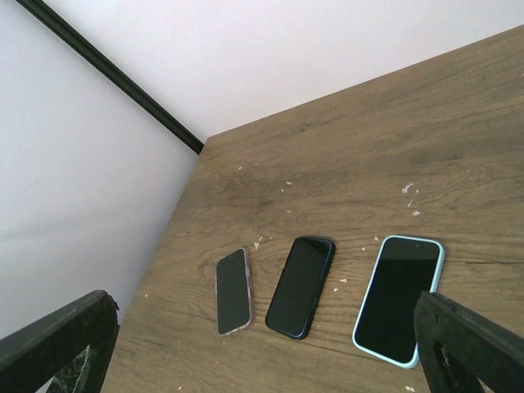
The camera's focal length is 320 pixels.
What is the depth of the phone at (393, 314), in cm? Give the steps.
Actual size ≈ 15.1 cm
Endpoints: (382, 358), (413, 237)
Size in pixels = √((413 − 382)² + (358 − 237)²) = 125 px
Distance = focal length × actual size ÷ size in pixels = 320 × 15.1 ÷ 125 = 38.7 cm
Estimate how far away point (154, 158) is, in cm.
92.6
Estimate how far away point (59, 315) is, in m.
0.075
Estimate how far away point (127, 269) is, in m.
0.828
